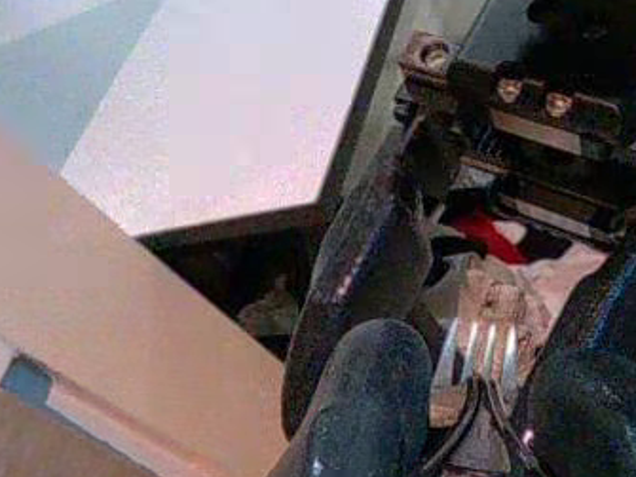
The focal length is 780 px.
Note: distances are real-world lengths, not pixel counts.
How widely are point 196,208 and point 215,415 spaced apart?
0.439 feet

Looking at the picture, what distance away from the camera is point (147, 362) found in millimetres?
461

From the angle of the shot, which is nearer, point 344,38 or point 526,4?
point 526,4

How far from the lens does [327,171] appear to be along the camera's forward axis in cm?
42.7

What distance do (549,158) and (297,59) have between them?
36.7 cm

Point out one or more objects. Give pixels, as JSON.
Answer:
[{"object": "tines", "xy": [488, 348]}]

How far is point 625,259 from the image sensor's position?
0.444 ft

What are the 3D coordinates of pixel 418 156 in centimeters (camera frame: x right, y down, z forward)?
(2.2, -1.8, 16.8)

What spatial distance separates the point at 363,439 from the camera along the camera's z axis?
0.238 ft

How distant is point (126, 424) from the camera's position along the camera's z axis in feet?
1.49

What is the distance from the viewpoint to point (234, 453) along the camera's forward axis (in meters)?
0.51

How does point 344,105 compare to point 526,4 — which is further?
point 344,105

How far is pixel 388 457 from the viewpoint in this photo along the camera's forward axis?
0.233 feet

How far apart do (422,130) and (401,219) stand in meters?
0.02

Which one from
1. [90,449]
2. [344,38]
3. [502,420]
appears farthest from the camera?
[344,38]

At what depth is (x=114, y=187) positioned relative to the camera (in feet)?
1.80

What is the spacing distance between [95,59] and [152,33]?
0.07 meters

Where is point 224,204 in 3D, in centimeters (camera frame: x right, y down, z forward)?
(-5.2, -1.9, 46.1)
